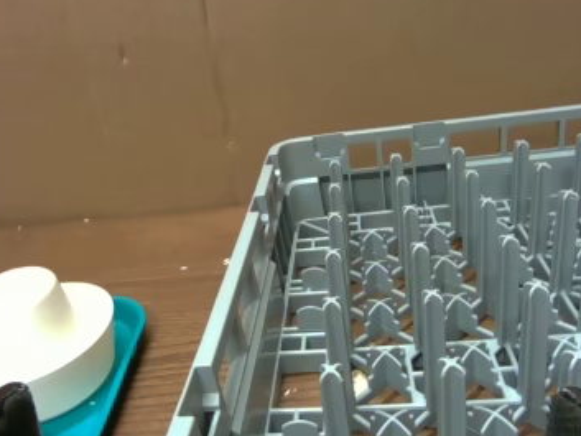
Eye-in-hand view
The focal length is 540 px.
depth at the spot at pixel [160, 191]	659 mm
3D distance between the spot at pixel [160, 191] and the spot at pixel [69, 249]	125 mm
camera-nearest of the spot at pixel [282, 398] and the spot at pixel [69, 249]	the spot at pixel [282, 398]
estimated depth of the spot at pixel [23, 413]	91 mm
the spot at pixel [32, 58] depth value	600 mm
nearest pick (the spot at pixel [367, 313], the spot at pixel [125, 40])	the spot at pixel [367, 313]
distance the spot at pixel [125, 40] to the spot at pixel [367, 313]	395 mm
